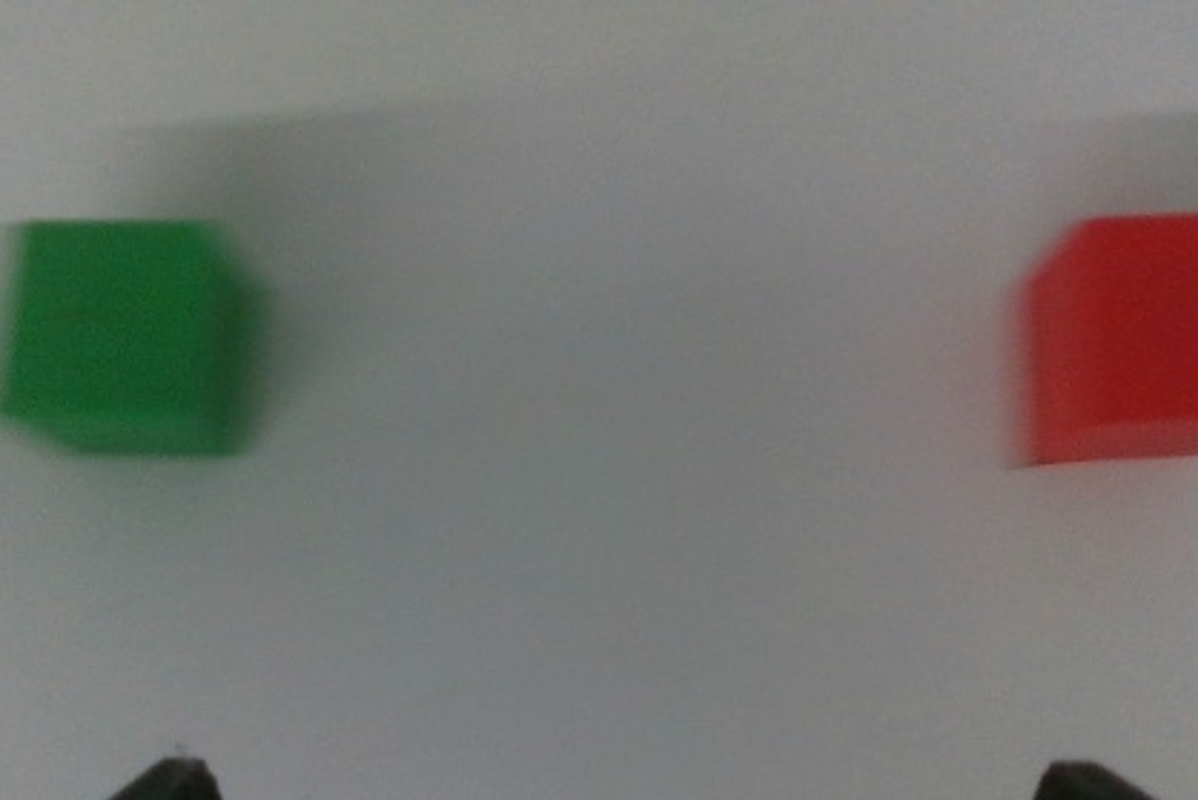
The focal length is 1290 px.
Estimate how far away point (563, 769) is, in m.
0.35
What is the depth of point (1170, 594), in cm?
34.7
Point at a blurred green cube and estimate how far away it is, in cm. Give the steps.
Location: (124, 342)
Edge pixels: (1, 332), (255, 343)
Span in pixels = √((255 − 1)² + (343 − 332)²) = 254 px
Physical span ≈ 6.9 cm
Distance = focal length × physical span / span in pixels = 1290 × 6.9 / 254 = 35.0 cm
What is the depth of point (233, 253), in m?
0.37
